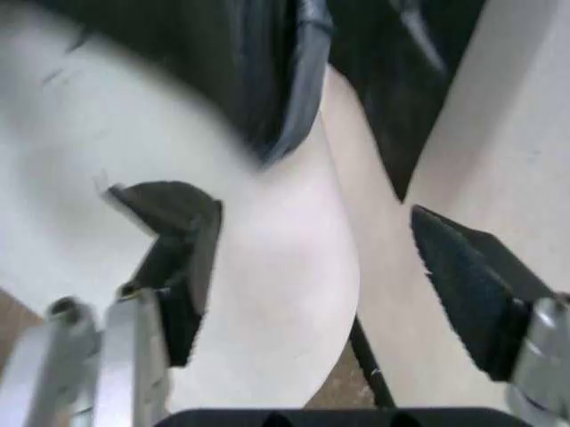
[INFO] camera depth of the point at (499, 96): 27.7 centimetres
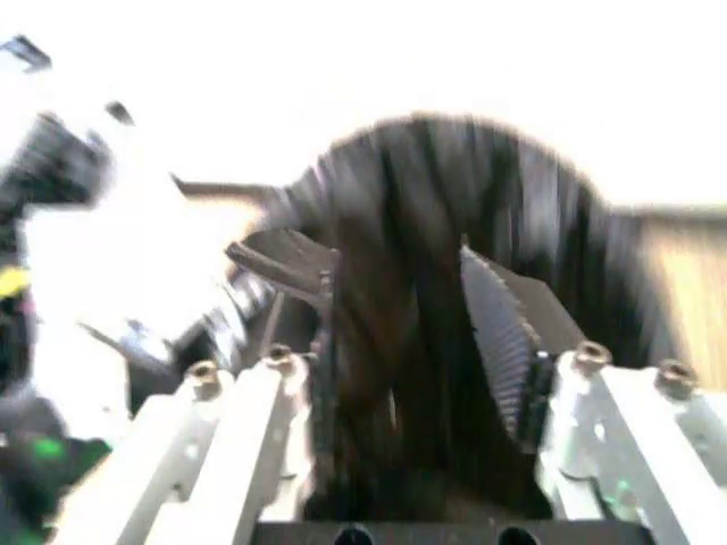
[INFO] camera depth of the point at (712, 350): 48.0 centimetres
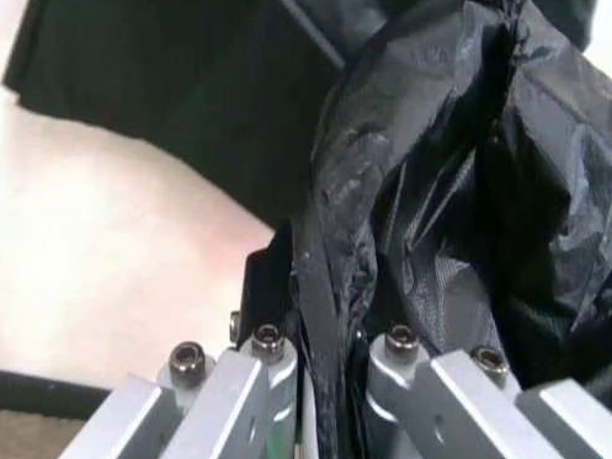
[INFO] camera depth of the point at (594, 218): 14.1 centimetres
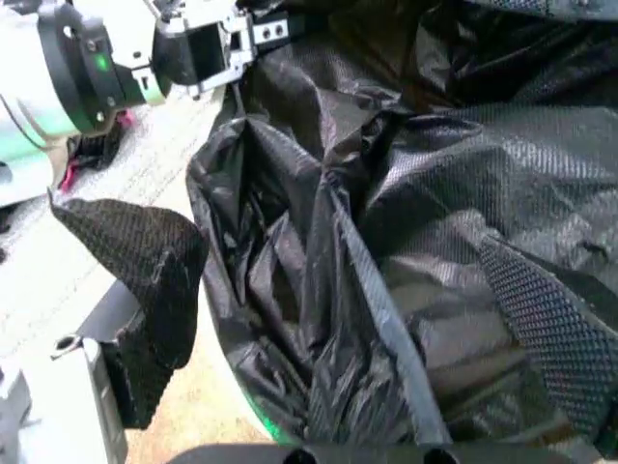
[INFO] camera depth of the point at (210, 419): 55.4 centimetres
